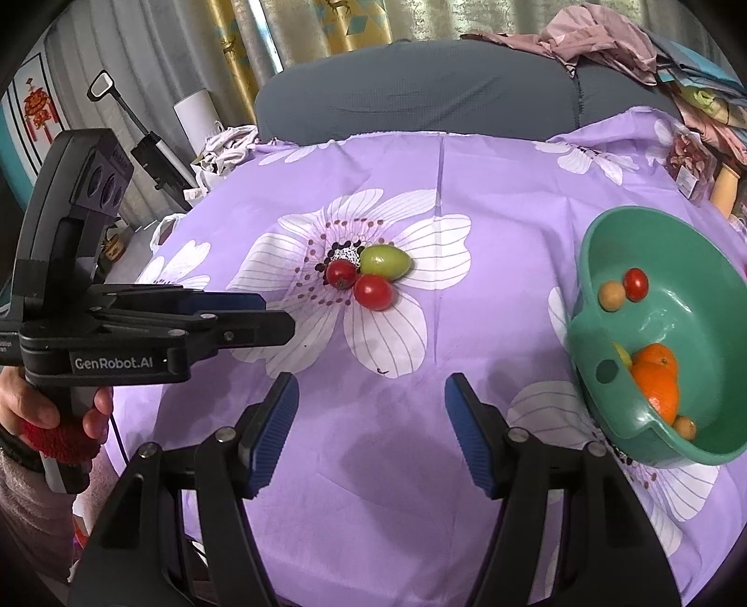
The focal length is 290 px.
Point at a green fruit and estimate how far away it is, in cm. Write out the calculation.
Location: (387, 262)
Endpoints: (360, 255), (410, 268)
Apparent span = sqrt((410 - 360)^2 + (268 - 255)^2) = 52 px
Physical span: about 4.4 cm
Depth = focal length * physical span / apparent span = 290 * 4.4 / 52 = 24.5 cm
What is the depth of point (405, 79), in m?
0.448
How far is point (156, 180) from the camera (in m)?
0.987
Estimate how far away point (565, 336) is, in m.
0.152
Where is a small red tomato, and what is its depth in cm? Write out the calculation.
Location: (374, 293)
Endpoints: (353, 292), (393, 292)
Apparent span = 393 - 353 = 40 px
Physical span: about 3.2 cm
Depth = focal length * physical span / apparent span = 290 * 3.2 / 40 = 23.2 cm
